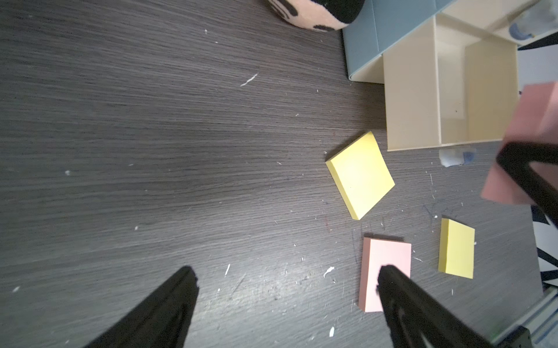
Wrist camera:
In this image, the depth of point 419,241 is roughly 290 millimeters.
Point 393,97 sits 198 millimeters from the camera.
Judging by eye, point 299,216 is 210 millimeters from the camera.
The estimated depth of point 185,41 from the camera is 179 millimeters.
Judging by eye, point 137,235 is 151 millimeters from the camera.
Looking through the camera, point 232,284 is about 176 millimeters away.
From the viewpoint of this photo, point 53,130 is 136 millimeters away.
